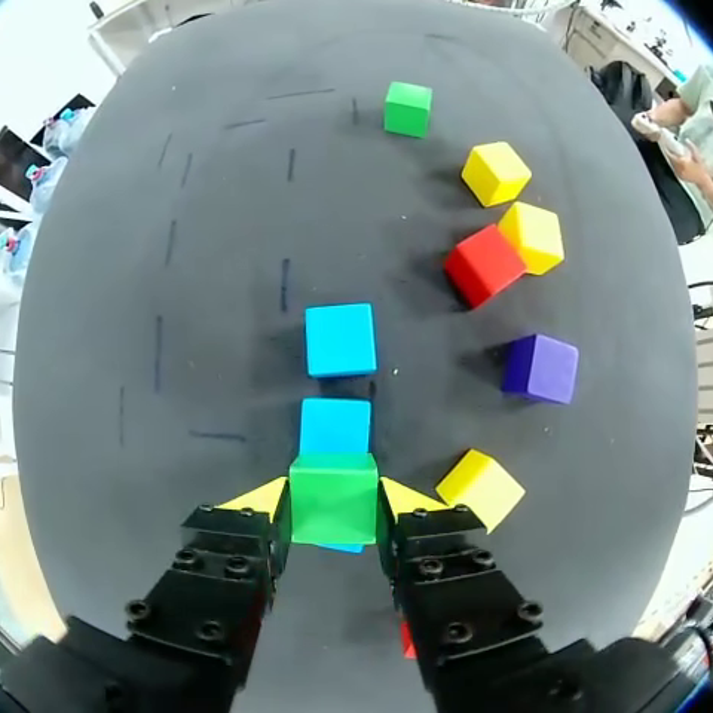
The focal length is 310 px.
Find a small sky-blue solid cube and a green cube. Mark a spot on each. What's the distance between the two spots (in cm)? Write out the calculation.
Small sky-blue solid cube: pixel (339, 330), depth ~ 13.8 cm
Green cube: pixel (409, 103), depth ~ 14.7 cm
Gap in the image plane ~ 16.3 cm
Depth gap = 14.7 - 13.8 = 0.9 cm
Distance = sqrt(gap in the image plane**2 + depth gap**2) = sqrt(16.3**2 + 0.9**2) = 16.3 cm
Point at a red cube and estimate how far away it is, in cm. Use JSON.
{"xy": [484, 263], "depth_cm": 13.5}
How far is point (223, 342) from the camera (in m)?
0.174
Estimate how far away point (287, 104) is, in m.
0.190
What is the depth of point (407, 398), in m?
0.162
